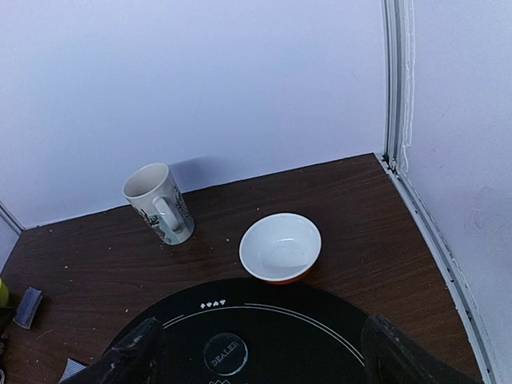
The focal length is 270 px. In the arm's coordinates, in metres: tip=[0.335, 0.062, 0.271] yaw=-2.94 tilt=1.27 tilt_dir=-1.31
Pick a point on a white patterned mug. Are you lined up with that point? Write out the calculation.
White patterned mug: pixel (152, 191)
Going straight down, the gripper lands: below the image
Gap right in the image: about -0.200 m
Gap up in the image: about 0.271 m
Image right, in the arm's axes = (cos(yaw), sin(yaw)) = (cos(-2.94), sin(-2.94)) = (-0.980, -0.200)
Image up, in the arm's axes = (-sin(yaw), cos(yaw)) = (0.200, -0.980)
Move = gap right * image right + gap up * image up = -0.200 * (-0.980, -0.200) + 0.271 * (0.200, -0.980) = (0.250, -0.226) m
Target = tip + move = (0.335, 0.062) + (0.250, -0.226) = (0.585, -0.164) m
Distance to move = sqrt(0.250^2 + (-0.226)^2) = 0.337 m
Lined up (within 0.02 m)? 0.337 >= 0.02, so no
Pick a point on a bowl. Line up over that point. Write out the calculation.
Bowl: pixel (280, 247)
Going straight down, the gripper lands: below the image
Gap right in the image: about -0.023 m
Gap up in the image: about 0.222 m
Image right, in the arm's axes = (cos(yaw), sin(yaw)) = (cos(-2.94), sin(-2.94)) = (-0.980, -0.200)
Image up, in the arm's axes = (-sin(yaw), cos(yaw)) = (0.200, -0.980)
Move = gap right * image right + gap up * image up = -0.023 * (-0.980, -0.200) + 0.222 * (0.200, -0.980) = (0.067, -0.213) m
Target = tip + move = (0.335, 0.062) + (0.067, -0.213) = (0.402, -0.151) m
Distance to move = sqrt(0.067^2 + (-0.213)^2) = 0.223 m
Lined up already (within 0.02 m)? 0.223 >= 0.02, so no
